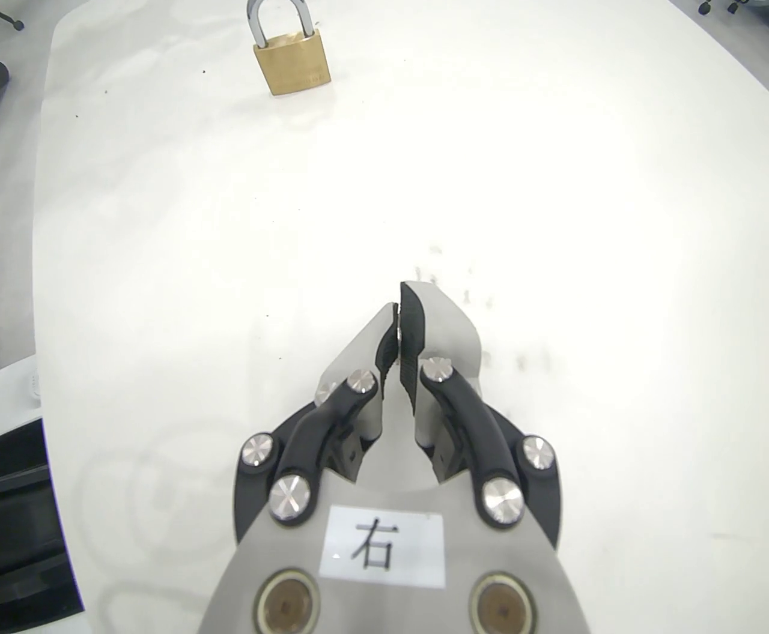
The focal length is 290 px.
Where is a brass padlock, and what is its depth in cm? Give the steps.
Location: (292, 56)
Edges: (254, 50), (320, 34)
Span in the image = √((320 - 254)² + (50 - 34)²) = 68 px
Real span ≈ 4.5 cm
Depth = focal length × real span / span in the image = 290 × 4.5 / 68 = 19.2 cm
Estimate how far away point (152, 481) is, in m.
0.13
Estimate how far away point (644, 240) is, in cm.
15.7
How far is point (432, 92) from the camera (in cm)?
19.8
